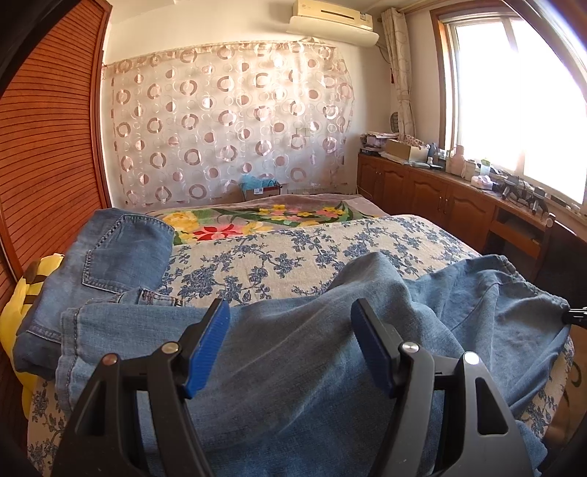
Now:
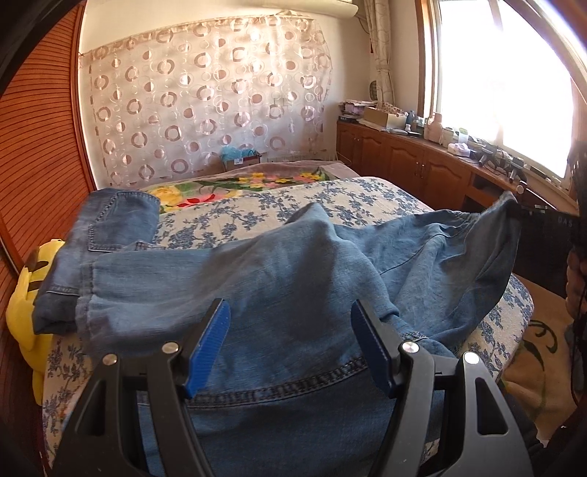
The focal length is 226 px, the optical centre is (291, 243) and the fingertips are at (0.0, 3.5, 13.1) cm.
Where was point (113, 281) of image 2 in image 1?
[104, 344]
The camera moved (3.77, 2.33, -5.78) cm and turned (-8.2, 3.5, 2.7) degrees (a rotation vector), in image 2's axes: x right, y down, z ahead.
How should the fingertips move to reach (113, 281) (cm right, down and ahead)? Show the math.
Same point in image 1: (104, 344)
Lens distortion: too large to triangulate
Depth ≈ 15.8 cm
Right of the camera ≈ -16.4 cm
Down from the camera ≈ 3.5 cm
From the fingertips = (right, down, depth) − fingertips = (-16.4, 3.5, 15.8) − (0.0, 3.5, 13.1) = (-16.4, 0.0, 2.7) cm
Would closing now pinch that exact spot? no
